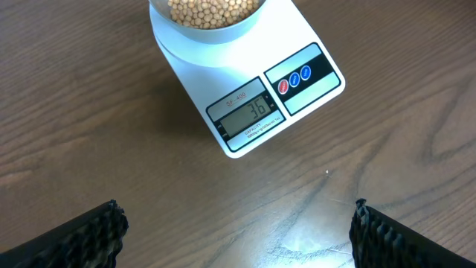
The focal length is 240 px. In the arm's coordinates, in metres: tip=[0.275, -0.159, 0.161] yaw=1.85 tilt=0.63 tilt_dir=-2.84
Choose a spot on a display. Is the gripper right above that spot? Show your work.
Display: pixel (249, 112)
Where the gripper would land: (242, 193)
Error right in the picture ~ 0.007 m
Error up in the picture ~ 0.084 m
Picture right, in the arm's axes = (cos(yaw), sin(yaw)) = (cos(1.85), sin(1.85)) = (-0.276, 0.961)
Picture up, in the arm's axes = (-sin(yaw), cos(yaw)) = (-0.961, -0.276)
Move = error right * picture right + error up * picture up = 0.007 * (-0.276, 0.961) + 0.084 * (-0.961, -0.276) = (-0.083, -0.016) m
Target = tip + move = (0.275, -0.159) + (-0.083, -0.016) = (0.192, -0.175) m
Distance to move = sqrt((-0.083)**2 + (-0.016)**2) = 0.085 m
Lined up (within 0.02 m)? 0.085 >= 0.02, so no
